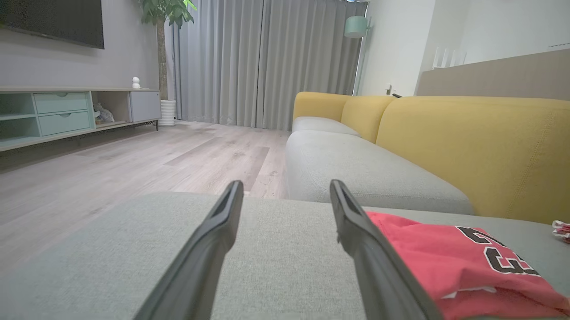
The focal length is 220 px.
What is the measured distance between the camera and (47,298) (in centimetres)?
19.8

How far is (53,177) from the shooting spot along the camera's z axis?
48.07 inches

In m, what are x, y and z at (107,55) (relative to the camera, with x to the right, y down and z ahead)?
(-1.815, -1.174, 2.143)

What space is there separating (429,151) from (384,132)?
0.533 metres

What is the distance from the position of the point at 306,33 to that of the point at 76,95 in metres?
2.904

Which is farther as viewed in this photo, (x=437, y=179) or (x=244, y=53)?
(x=244, y=53)

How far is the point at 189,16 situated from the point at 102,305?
3.279 m

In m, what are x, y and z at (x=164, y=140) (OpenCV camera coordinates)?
(-1.248, -0.304, 2.236)

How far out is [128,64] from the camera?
7.944 feet

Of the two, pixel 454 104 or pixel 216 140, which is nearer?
pixel 454 104

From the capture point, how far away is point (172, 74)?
11.102 ft

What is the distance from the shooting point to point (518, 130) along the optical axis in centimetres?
61.1

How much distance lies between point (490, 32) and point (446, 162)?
1.170 m

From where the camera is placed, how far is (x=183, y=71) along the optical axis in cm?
339.3

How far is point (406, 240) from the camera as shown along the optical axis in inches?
11.15

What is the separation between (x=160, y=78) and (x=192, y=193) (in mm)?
3048

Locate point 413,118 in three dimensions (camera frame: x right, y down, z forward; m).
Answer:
(0.699, -0.281, 1.170)

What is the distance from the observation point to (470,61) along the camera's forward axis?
1475 millimetres

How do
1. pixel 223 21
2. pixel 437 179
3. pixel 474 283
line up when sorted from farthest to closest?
1. pixel 223 21
2. pixel 437 179
3. pixel 474 283

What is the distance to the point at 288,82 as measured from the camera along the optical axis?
341.5 cm

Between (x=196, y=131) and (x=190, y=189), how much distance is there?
1.735 metres

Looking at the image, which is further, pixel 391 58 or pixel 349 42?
pixel 349 42

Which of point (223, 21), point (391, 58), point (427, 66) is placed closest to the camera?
point (427, 66)
